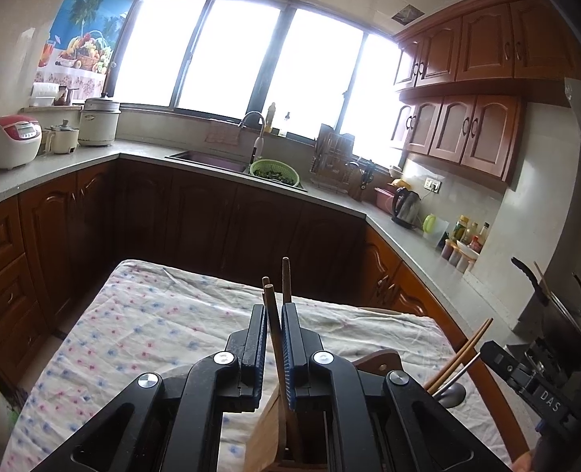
Distance of the green colander at column 275, row 173 from the lens?
a: 130 inches
b: 61 inches
c: 89 inches
d: 190 inches
Answer: b
Camera distance of point column 259, row 253?
a: 12 inches
b: 25 inches
c: 55 inches
Answer: c
So which is further, point column 147, row 315 or the wooden utensil holder at column 271, row 438?
a: point column 147, row 315
b: the wooden utensil holder at column 271, row 438
Answer: a
distance camera the floral cloth at column 142, row 325
a: 12 inches
b: 24 inches
Answer: a
How far away from the viewer does point column 382, row 196 sit?
a: 41 inches
b: 66 inches
c: 26 inches
d: 106 inches
Answer: b
If I'm looking through this camera, how far away is point column 138, row 309?
a: 21 inches
b: 13 inches
Answer: b
